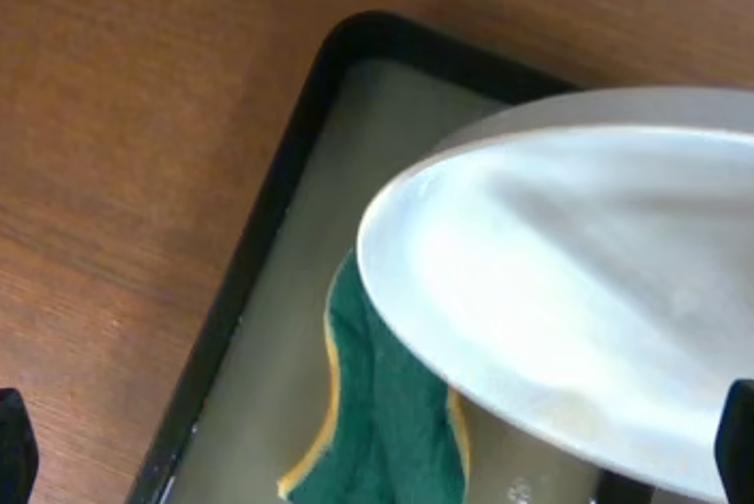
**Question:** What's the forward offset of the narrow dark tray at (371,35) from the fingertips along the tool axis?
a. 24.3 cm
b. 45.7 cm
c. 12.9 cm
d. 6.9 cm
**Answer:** a. 24.3 cm

